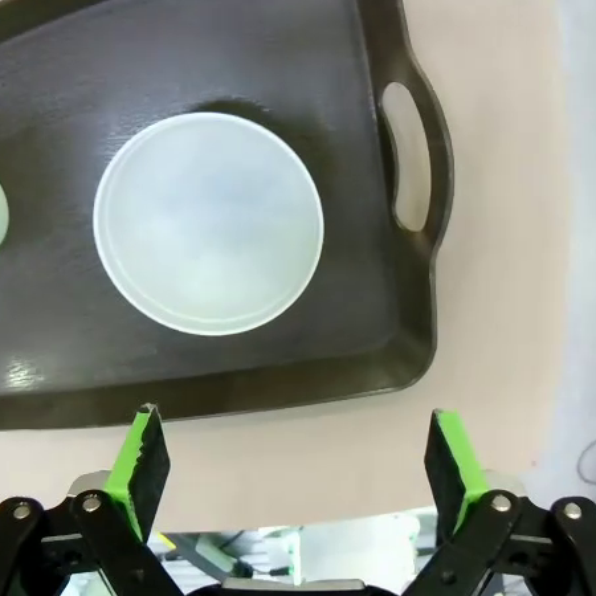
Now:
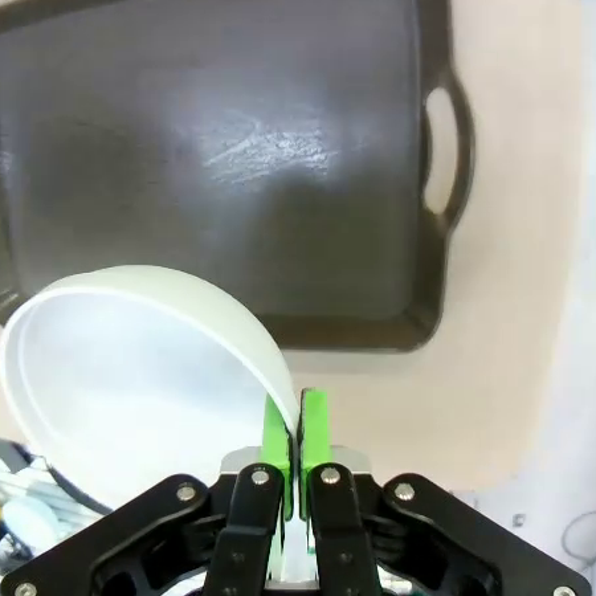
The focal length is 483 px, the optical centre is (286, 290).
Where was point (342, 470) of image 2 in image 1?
on the gripper
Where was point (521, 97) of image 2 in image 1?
[494, 73]
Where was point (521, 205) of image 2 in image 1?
[508, 201]
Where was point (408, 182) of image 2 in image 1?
[373, 199]
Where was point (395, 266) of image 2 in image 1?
[373, 297]
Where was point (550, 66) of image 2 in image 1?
[524, 30]
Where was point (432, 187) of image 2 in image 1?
[403, 202]
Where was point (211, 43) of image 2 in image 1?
[104, 74]
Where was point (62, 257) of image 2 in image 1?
[1, 346]
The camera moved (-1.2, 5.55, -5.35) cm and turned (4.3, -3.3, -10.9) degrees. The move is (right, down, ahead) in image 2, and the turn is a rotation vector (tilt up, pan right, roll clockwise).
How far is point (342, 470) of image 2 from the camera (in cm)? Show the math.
In image 1: it moves with the camera, so can't triangulate
Depth by eye ≈ 11.0 cm
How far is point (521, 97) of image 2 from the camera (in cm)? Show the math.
In image 1: (494, 73)
Lens distortion: too large to triangulate
Depth by eye ≈ 29.5 cm
